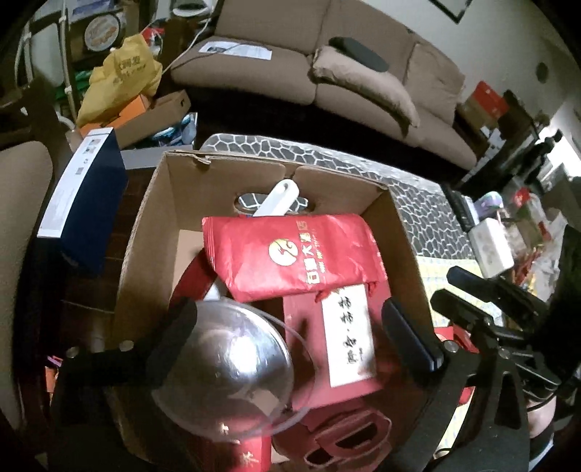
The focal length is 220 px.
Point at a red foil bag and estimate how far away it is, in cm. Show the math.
Pixel: (290, 254)
Opposite edges: (293, 215), (295, 294)
Size in the image = sqrt((295 - 293)^2 + (294 - 215)^2) = 79 px
True size ≈ 7.2 cm
Distance from the camera = focal length * true size / size in the image = 220 * 7.2 / 79 = 20.1 cm
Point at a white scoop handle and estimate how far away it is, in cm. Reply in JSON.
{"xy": [279, 198], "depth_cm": 21.6}
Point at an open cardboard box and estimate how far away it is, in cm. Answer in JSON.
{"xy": [276, 167], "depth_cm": 21.2}
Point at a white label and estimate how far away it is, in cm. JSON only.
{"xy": [348, 337], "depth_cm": 18.2}
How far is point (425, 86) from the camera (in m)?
1.092
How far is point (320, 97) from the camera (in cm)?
79.6
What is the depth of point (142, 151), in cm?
70.1
